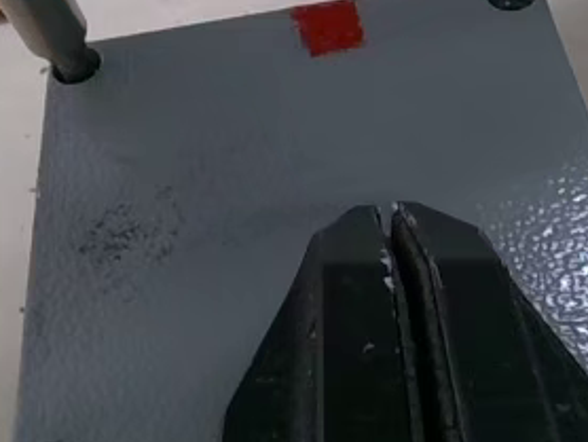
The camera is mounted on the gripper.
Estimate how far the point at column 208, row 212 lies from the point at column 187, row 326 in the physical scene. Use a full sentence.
The distance separating the point at column 187, row 326 and the point at column 208, row 212 is roughly 0.6 inches.
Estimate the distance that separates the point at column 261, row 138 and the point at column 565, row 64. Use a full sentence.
The real-world distance between the point at column 261, row 138 and the point at column 565, row 64 is approximately 1.7 inches.
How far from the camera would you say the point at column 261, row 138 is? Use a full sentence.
The range from the camera to the point at column 261, row 138 is 4.4 inches.
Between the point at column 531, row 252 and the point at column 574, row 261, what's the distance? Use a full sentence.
Going straight from the point at column 531, row 252 to the point at column 574, row 261 covers 0.2 inches.
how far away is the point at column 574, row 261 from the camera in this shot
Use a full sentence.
The point at column 574, row 261 lies at roughly 3.9 inches from the camera.
